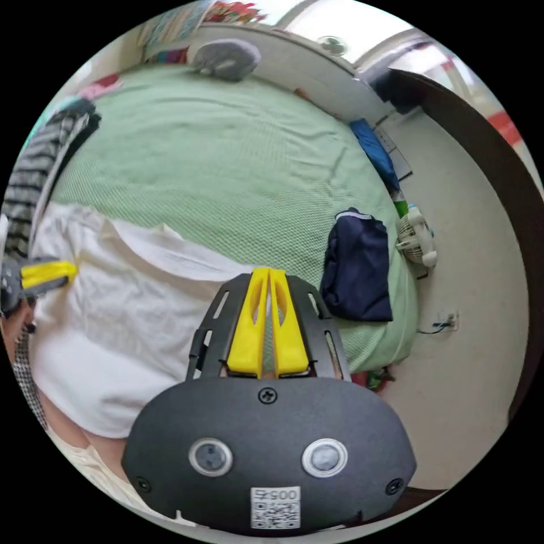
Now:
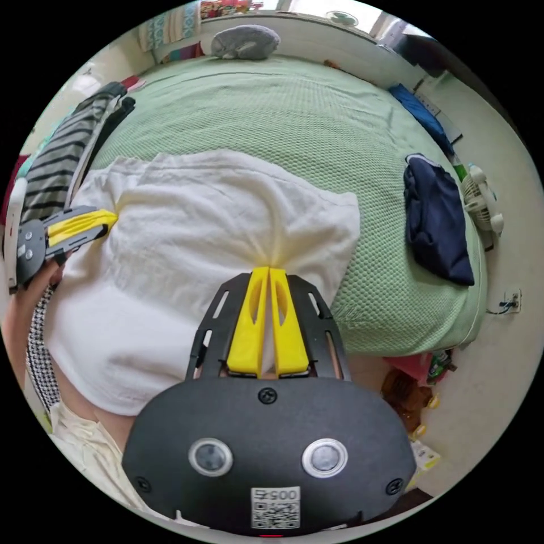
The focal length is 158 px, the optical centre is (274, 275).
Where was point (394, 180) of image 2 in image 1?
[317, 243]
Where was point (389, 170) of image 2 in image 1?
[313, 234]
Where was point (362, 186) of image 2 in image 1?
[282, 256]
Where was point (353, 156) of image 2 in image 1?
[280, 226]
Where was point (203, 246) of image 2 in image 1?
[154, 316]
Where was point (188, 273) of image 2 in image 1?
[144, 336]
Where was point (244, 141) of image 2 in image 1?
[186, 212]
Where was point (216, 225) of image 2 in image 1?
[162, 300]
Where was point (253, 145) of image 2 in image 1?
[193, 219]
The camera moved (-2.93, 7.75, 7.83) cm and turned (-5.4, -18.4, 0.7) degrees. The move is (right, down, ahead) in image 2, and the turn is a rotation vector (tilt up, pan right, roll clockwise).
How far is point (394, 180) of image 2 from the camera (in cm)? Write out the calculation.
Same point in image 1: (317, 243)
Lens distortion: too large to triangulate
Depth by eye ≈ 22.7 cm
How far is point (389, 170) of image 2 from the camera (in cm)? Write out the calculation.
Same point in image 1: (313, 234)
Lens distortion: too large to triangulate
Depth by eye ≈ 22.4 cm
